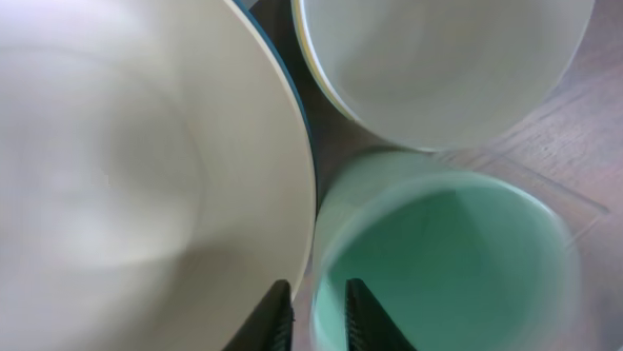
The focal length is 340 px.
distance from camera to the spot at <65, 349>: 165 mm
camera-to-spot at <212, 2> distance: 111 mm
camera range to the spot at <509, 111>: 146 mm
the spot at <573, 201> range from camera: 251 mm
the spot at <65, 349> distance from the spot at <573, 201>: 333 mm
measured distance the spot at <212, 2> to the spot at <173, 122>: 65 mm
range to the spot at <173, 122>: 159 mm
